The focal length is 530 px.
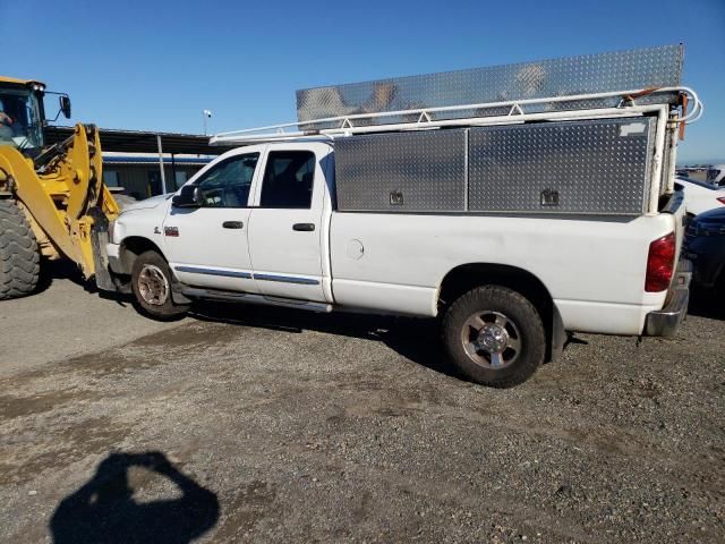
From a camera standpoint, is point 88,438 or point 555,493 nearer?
point 555,493

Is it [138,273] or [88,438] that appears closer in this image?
[88,438]

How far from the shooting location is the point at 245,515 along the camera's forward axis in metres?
2.77

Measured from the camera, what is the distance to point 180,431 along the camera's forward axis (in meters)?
3.69

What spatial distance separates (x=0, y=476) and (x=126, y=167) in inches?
1084

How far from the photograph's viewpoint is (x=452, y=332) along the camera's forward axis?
171 inches

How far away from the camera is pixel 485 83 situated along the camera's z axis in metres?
5.10

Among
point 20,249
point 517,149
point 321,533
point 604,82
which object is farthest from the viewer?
point 20,249

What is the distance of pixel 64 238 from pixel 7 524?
564 cm

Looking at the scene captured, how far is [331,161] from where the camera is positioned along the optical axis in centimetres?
491

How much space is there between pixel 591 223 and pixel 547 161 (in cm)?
53

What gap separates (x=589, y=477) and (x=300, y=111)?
4.84 m

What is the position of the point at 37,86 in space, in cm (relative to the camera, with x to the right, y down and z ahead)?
(-553, -316, 902)

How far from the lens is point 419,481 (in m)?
3.04

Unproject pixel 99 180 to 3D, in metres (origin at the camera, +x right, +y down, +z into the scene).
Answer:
(-3.56, -1.23, 7.15)

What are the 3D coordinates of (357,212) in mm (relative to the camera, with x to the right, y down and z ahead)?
(-45, -521, 4637)

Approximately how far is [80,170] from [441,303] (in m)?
5.43

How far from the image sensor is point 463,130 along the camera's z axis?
3.97 metres

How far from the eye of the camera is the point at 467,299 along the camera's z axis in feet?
14.0

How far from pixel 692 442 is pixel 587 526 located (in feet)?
4.10

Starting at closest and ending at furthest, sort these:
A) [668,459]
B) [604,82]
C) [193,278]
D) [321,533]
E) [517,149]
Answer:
1. [321,533]
2. [668,459]
3. [517,149]
4. [604,82]
5. [193,278]

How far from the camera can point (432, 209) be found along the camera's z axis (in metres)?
4.25

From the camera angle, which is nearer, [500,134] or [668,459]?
[668,459]
